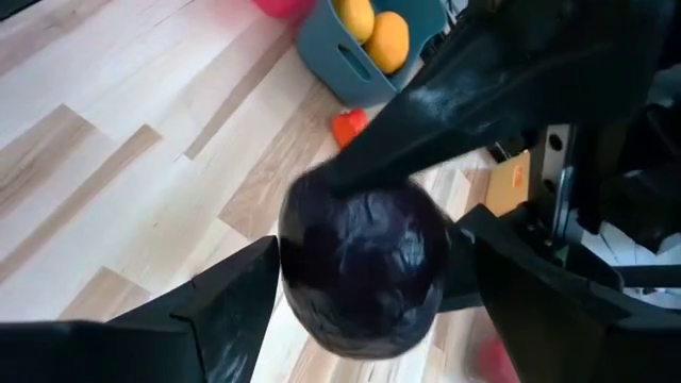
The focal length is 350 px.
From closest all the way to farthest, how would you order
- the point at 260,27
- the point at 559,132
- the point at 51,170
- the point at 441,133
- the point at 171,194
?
the point at 441,133, the point at 559,132, the point at 51,170, the point at 171,194, the point at 260,27

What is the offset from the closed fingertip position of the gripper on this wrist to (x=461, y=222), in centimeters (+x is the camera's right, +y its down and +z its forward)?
(4.4, -0.5, 5.0)

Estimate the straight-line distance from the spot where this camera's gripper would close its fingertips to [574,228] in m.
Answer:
0.093

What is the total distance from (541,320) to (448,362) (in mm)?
436

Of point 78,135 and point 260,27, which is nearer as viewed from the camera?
point 78,135

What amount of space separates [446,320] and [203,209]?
0.353 m

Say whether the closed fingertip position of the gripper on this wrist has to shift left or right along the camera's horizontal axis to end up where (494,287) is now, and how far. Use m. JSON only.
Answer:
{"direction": "right", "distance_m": 0.030}

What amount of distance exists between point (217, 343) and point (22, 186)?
0.229 m

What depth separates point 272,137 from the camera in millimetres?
340

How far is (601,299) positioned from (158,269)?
26.6cm

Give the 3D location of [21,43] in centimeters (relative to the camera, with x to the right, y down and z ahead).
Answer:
(-21.1, -9.9, 22.4)

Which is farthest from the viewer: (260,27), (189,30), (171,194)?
(260,27)

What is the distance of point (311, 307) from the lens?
99mm

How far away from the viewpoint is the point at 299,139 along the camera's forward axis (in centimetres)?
36.1

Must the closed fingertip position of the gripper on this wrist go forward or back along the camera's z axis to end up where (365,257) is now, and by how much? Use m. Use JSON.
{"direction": "back", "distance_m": 0.019}

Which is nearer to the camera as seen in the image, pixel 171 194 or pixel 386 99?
pixel 171 194

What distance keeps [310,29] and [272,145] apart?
125 millimetres

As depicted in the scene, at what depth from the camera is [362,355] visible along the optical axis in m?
0.101

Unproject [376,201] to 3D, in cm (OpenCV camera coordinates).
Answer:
(0.9, 0.2, 9.3)

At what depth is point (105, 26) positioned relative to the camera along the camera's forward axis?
0.848ft

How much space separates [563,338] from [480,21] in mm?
89

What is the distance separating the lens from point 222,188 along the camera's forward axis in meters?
0.296

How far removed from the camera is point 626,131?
104 mm

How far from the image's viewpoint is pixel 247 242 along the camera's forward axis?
30.1cm

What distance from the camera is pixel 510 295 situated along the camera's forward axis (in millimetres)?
86

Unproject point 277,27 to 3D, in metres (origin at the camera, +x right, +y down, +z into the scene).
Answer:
(-0.072, -0.181, 0.371)
